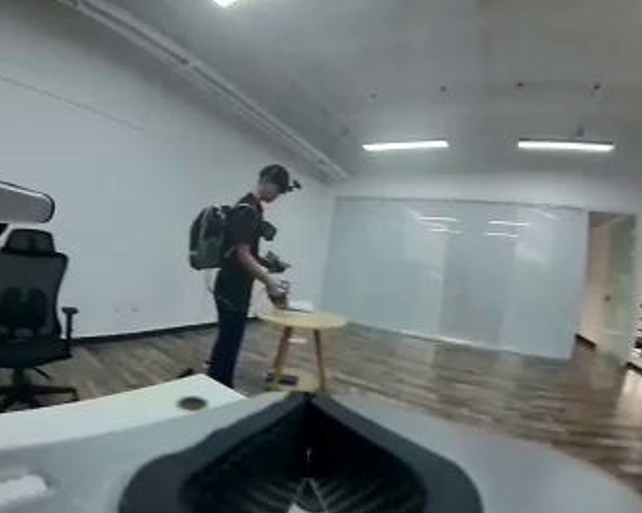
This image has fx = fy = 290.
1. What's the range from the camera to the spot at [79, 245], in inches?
I'd estimate 77.9 in.
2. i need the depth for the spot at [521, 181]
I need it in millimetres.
That's 3742 mm.
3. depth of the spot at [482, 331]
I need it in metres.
3.842 m, roughly.
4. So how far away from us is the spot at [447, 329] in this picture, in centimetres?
Maybe 406.0 cm.
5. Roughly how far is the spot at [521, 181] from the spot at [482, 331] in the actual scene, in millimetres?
About 2211 mm apart.
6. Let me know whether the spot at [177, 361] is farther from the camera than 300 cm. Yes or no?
No.
